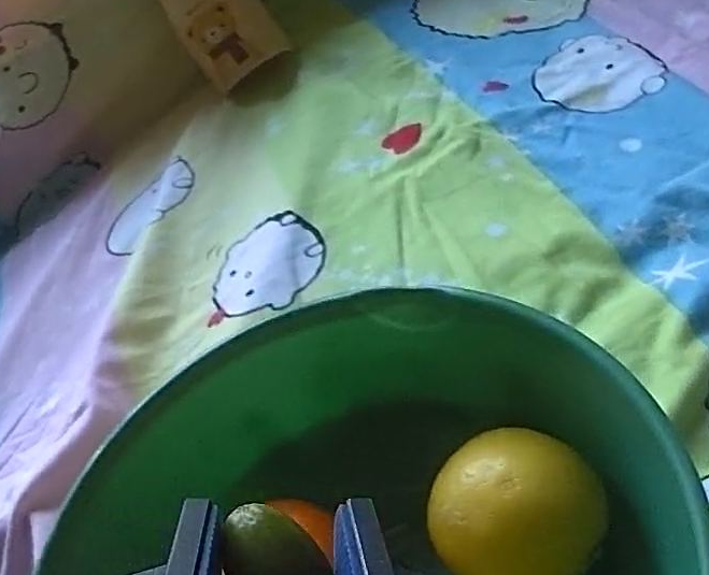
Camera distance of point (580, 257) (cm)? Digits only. 28.3
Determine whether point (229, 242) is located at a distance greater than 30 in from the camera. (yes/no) No
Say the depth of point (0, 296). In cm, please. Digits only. 47.1
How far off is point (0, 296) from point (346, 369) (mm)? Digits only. 363
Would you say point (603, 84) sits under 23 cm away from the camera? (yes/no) No
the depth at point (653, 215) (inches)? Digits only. 11.2
